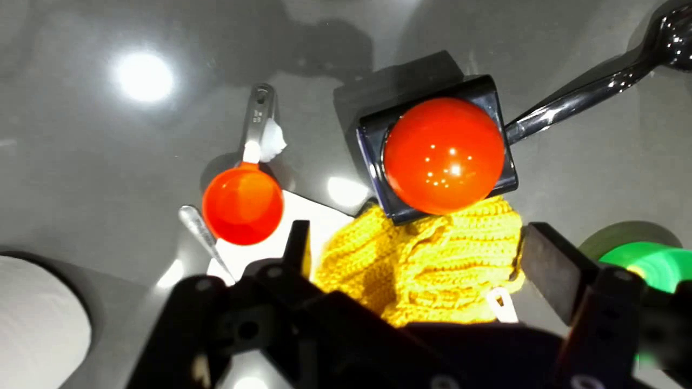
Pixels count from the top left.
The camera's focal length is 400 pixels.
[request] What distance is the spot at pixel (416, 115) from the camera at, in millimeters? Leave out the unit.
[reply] 297
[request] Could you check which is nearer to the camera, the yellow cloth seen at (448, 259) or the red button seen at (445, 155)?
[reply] red button
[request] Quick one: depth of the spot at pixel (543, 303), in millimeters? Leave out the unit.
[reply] 442
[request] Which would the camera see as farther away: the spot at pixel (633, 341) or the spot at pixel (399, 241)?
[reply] spot at pixel (399, 241)
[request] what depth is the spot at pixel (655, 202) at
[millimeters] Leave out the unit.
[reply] 402
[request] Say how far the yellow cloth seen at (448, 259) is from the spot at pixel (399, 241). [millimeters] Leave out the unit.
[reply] 62
